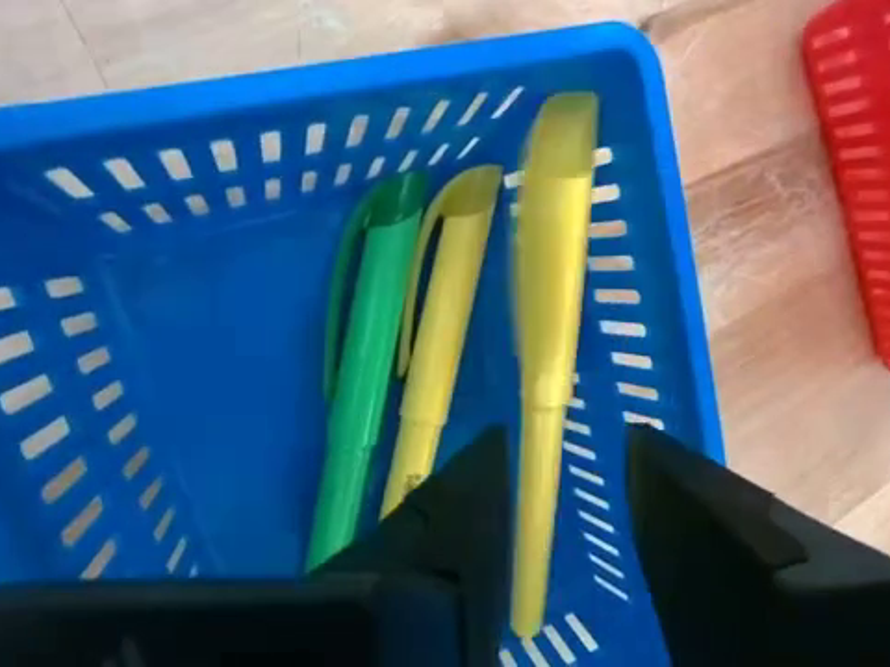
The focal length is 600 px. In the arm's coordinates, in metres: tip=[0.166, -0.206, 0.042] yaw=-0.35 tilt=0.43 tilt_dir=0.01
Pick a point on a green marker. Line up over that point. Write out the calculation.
Green marker: at (355, 371)
Spot straight below the gripper: (532, 422)
Offset right in the image ≈ -0.030 m
Offset up in the image ≈ 0.006 m
Image right, in the arm's axes = (cos(yaw), sin(yaw)) = (cos(-0.35), sin(-0.35)) = (0.939, -0.343)
Image up, in the arm's axes = (-sin(yaw), cos(yaw)) = (0.343, 0.939)
Move = offset right × image right + offset up × image up = -0.030 × (0.939, -0.343) + 0.006 × (0.343, 0.939) = (-0.026, 0.016) m
New position = tip + move = (0.166, -0.206) + (-0.026, 0.016) = (0.140, -0.190) m
Length of the move = √((-0.026)² + 0.016²) = 0.031 m
Lined up before the move (within 0.02 m)? 0.031 ≥ 0.02, so no
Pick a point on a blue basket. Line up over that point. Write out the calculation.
Blue basket: at (188, 278)
Spot straight below the gripper: (532, 422)
Offset right in the image ≈ -0.063 m
Offset up in the image ≈ 0.028 m
Image right, in the arm's axes = (cos(yaw), sin(yaw)) = (cos(-0.35), sin(-0.35)) = (0.939, -0.343)
Image up, in the arm's axes = (-sin(yaw), cos(yaw)) = (0.343, 0.939)
Move = offset right × image right + offset up × image up = -0.063 × (0.939, -0.343) + 0.028 × (0.343, 0.939) = (-0.050, 0.048) m
New position = tip + move = (0.166, -0.206) + (-0.050, 0.048) = (0.116, -0.158) m
Length of the move = √((-0.050)² + 0.048²) = 0.069 m
Lined up before the move (within 0.02 m)? 0.069 ≥ 0.02, so no
